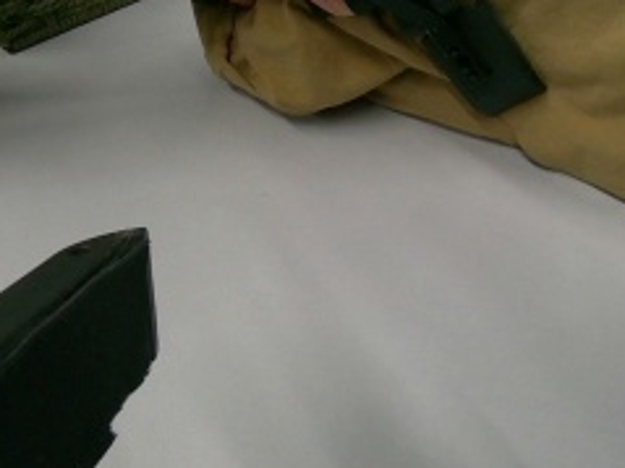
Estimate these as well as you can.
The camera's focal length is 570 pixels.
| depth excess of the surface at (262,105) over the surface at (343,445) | 109 millimetres. |
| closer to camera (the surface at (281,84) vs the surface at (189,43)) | The surface at (281,84). |
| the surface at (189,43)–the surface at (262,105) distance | 82 millimetres. |
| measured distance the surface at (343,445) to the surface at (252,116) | 156 millimetres. |
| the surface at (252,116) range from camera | 259 millimetres. |
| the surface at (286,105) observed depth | 230 millimetres. |
